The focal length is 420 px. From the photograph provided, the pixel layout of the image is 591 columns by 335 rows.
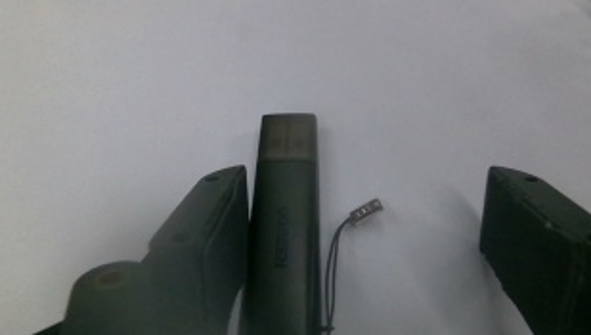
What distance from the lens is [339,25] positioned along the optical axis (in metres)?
0.15

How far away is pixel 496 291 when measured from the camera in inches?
3.84

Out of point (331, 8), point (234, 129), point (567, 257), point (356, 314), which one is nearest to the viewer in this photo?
point (567, 257)

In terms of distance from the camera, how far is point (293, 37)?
145mm

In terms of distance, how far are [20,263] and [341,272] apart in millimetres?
84

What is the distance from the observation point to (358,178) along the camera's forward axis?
11.7 cm

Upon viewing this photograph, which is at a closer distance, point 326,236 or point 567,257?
point 567,257

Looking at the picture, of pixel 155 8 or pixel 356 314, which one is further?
pixel 155 8

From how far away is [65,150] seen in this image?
0.430 ft

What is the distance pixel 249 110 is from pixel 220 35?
0.04 m

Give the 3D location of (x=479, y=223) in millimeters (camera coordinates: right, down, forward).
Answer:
(49, 15, 107)

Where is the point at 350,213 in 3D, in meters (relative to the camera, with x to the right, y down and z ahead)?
(0.015, 0.012, 0.111)

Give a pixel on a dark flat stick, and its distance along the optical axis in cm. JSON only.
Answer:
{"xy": [282, 228], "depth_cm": 9.0}

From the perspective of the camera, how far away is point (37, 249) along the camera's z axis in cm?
11.6

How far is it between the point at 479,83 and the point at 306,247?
3.08 inches

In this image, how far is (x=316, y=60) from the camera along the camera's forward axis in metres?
0.14

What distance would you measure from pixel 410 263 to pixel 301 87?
65mm

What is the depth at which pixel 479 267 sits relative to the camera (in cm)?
10.1
